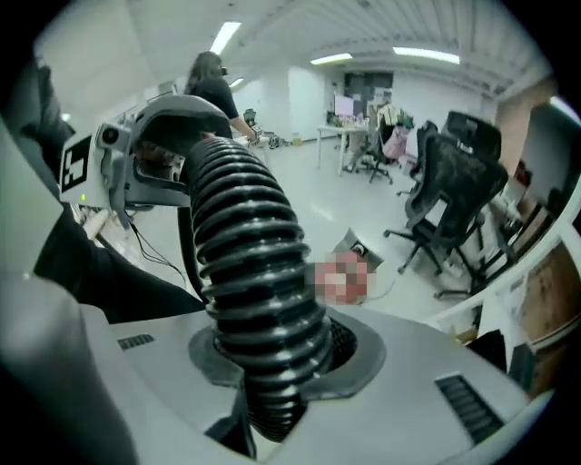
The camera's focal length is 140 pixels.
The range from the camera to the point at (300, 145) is 383 centimeters.
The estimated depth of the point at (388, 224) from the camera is 130 centimeters.
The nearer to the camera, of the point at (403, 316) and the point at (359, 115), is the point at (403, 316).
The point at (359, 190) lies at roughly 181 centimeters from the camera.
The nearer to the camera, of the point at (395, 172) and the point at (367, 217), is the point at (367, 217).
